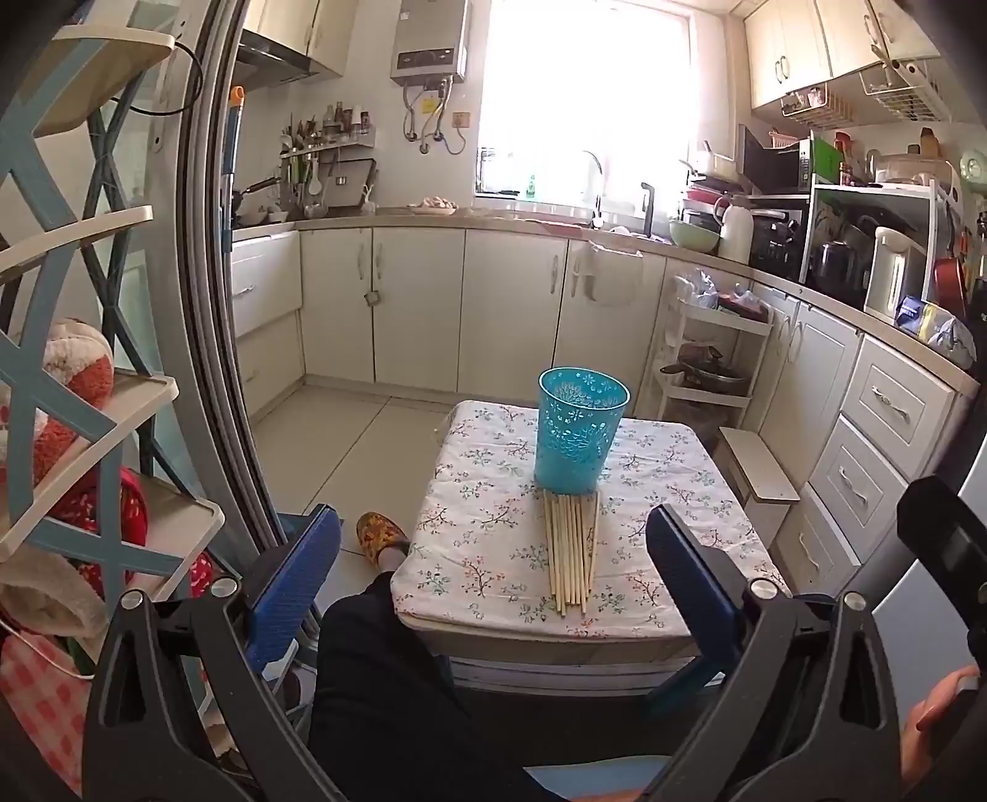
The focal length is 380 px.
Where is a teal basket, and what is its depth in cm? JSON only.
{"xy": [560, 458], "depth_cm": 53.9}
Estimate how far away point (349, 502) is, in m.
1.098
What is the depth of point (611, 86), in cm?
139.3
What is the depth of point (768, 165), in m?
1.180
